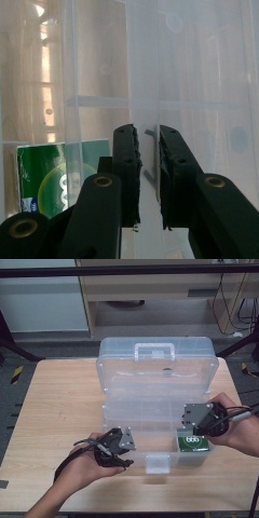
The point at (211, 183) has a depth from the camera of 74mm.
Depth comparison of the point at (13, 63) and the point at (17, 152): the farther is the point at (13, 63).
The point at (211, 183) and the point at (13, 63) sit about 241mm from each other.
